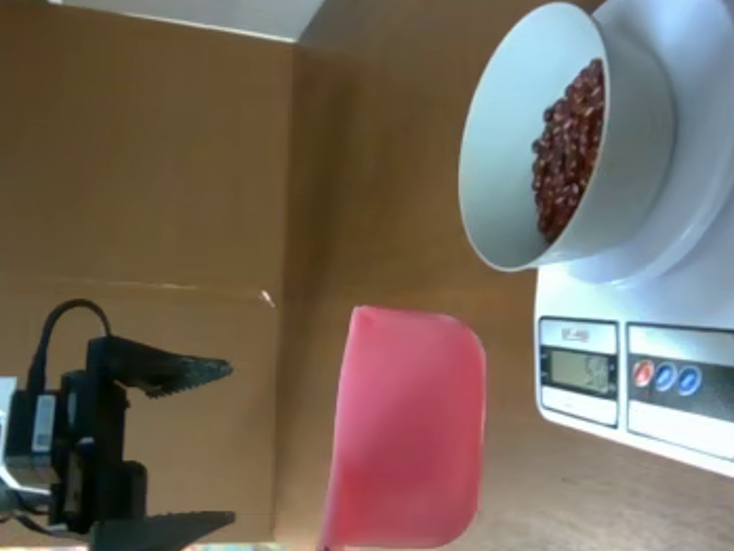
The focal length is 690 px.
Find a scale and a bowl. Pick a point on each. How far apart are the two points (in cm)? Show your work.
Scale: pixel (659, 312), depth: about 31.6 cm
Bowl: pixel (556, 38), depth: about 32.1 cm
Gap across the image: about 13.7 cm
Depth gap = 32.1 - 31.6 = 0.5 cm
Total distance = sqrt(gap across the image^2 + depth gap^2) = sqrt(13.7^2 + 0.5^2) = 13.7 cm
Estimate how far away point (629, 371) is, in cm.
33.7
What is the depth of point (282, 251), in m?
1.10
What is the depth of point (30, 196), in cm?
99.6
